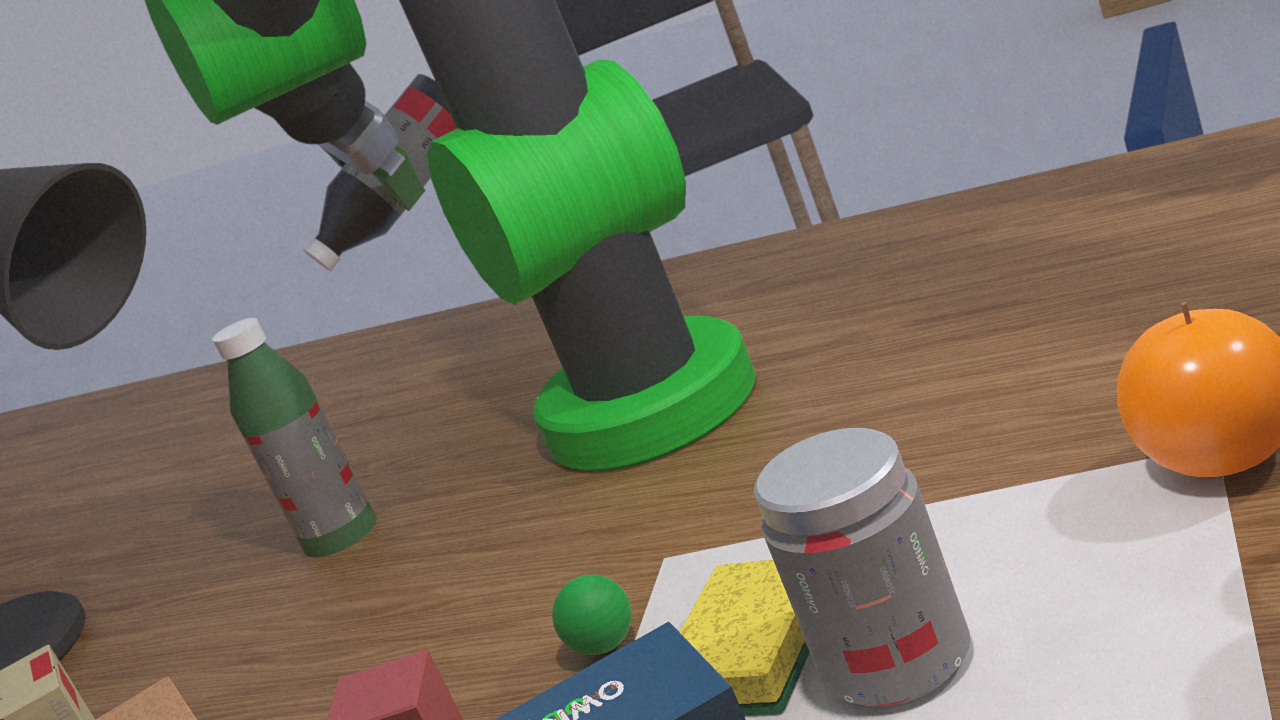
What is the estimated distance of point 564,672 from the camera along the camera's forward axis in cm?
80.0

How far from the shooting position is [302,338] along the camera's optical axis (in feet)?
12.647

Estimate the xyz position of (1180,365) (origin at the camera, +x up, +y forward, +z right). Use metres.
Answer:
(-0.002, 0.708, 0.240)

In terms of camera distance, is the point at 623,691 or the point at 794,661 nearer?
the point at 623,691

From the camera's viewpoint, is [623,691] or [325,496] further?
[325,496]

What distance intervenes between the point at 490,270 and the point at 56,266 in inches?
10.11

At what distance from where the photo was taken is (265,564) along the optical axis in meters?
1.055

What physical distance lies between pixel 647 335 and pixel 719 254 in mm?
302

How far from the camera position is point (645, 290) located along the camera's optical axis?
0.977 metres

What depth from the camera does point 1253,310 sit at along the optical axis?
870 millimetres

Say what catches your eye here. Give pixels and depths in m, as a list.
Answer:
- jar [862,567]: 0.645 m

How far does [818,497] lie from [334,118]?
2.280 feet

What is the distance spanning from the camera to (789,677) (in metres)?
0.713

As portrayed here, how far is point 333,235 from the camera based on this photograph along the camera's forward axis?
1.350m

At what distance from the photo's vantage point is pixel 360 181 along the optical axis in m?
1.342

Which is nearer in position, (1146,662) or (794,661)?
(1146,662)

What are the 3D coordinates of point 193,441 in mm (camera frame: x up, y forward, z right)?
(-68, 1337, -374)

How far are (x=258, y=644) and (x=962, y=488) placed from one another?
429 mm
